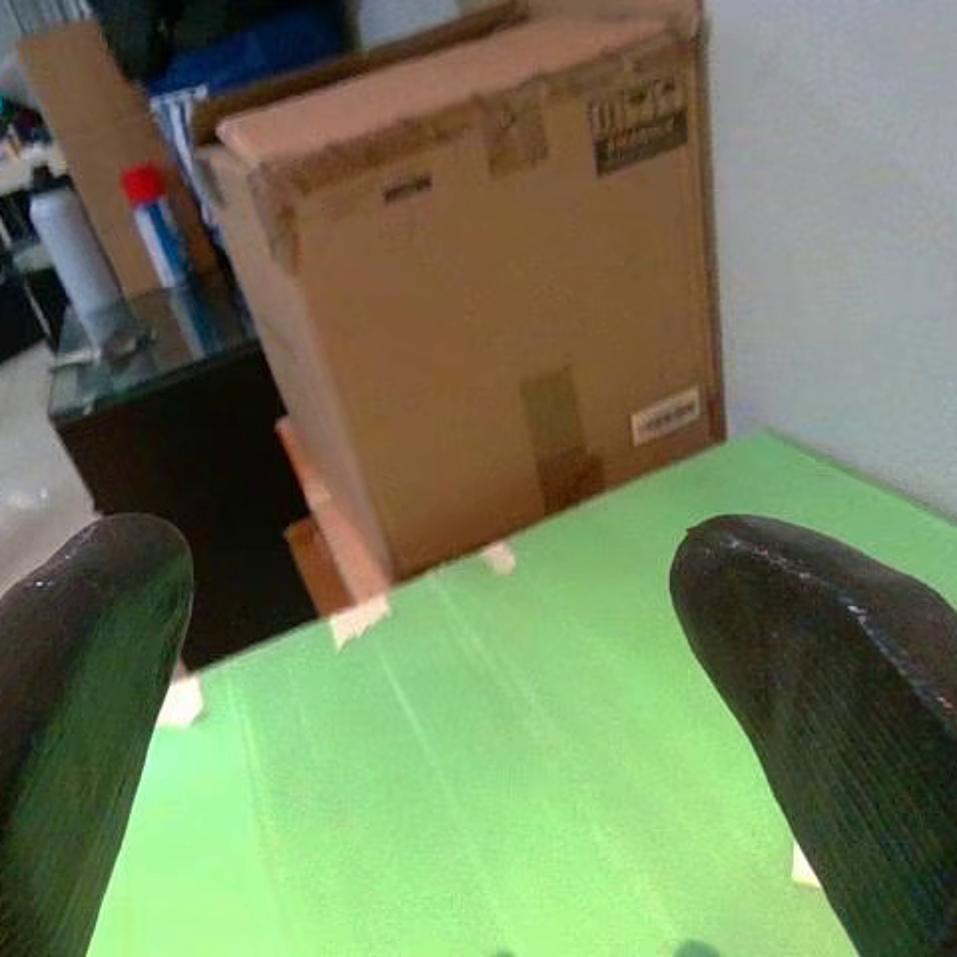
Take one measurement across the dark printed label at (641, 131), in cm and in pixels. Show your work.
Actual size ≈ 4.9 cm
Endpoints: (626, 88), (650, 156)
Apparent size = √((650 - 626)² + (156 - 88)²) = 72 px
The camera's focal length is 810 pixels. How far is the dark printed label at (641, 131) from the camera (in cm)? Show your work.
Distance = focal length × actual size / apparent size = 810 × 4.9 / 72 = 55.1 cm
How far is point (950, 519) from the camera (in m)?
0.517
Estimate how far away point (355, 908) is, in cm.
40.1
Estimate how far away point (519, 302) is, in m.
0.587
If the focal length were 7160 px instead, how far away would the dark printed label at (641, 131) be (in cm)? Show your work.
Distance = focal length × actual size / apparent size = 7160 × 4.9 / 72 = 487.3 cm
